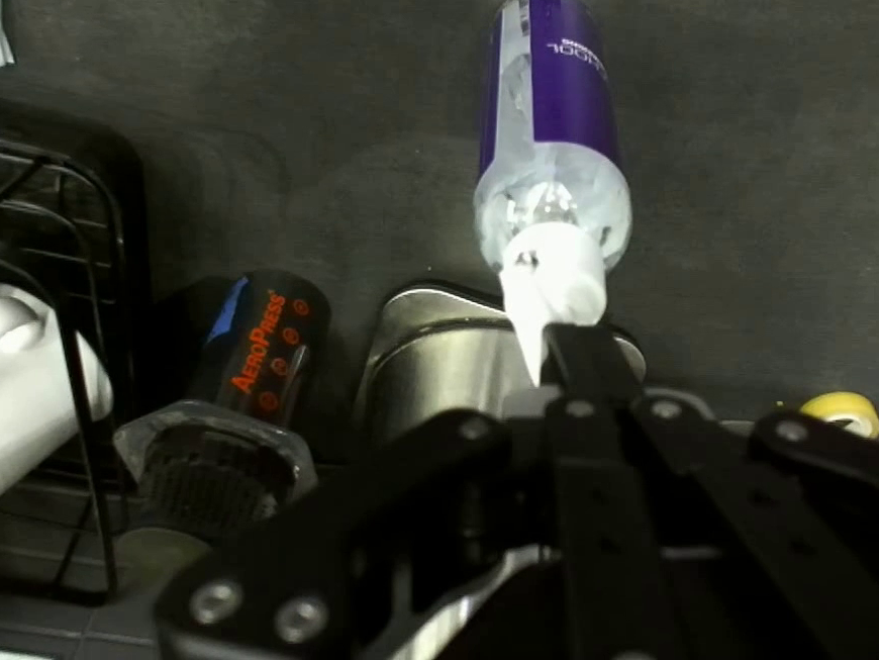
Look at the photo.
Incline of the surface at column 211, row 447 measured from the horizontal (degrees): 63
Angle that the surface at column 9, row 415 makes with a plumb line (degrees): 30
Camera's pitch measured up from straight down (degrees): 45
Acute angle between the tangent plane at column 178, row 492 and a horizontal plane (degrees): 3
